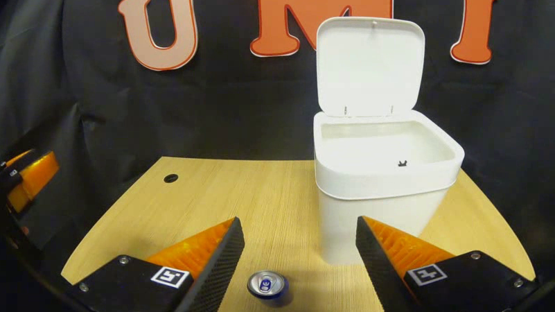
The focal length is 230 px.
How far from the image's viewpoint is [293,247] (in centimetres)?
44.2

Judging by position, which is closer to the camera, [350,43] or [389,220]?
[389,220]

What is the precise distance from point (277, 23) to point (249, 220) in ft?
1.710

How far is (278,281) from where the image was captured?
0.905 feet

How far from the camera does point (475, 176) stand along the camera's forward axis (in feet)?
1.876

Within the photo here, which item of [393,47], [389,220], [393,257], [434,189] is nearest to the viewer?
[393,257]

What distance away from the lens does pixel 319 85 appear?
1.209ft

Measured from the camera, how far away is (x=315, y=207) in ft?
1.777

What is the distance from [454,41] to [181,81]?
757 mm

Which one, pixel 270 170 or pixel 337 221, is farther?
pixel 270 170

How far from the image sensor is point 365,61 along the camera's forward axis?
1.069 ft

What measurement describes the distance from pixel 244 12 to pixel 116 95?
0.569 metres

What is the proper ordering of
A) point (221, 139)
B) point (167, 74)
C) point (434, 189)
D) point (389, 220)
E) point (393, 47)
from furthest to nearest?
point (221, 139) > point (167, 74) > point (393, 47) > point (389, 220) > point (434, 189)

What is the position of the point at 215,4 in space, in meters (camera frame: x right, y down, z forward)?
(-0.156, -0.384, 0.385)

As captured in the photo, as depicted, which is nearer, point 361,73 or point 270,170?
point 361,73

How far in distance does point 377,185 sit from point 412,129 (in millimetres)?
219

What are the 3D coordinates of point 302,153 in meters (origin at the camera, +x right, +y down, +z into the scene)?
(0.076, -0.008, 0.681)

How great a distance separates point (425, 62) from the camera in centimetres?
41.9

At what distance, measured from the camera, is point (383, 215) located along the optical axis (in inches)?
10.31

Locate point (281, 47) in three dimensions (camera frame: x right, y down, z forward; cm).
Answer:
(0.6, -27.8, 45.1)

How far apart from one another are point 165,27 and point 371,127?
0.571 metres

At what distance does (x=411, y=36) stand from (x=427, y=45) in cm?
18.3

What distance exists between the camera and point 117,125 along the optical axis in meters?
0.703
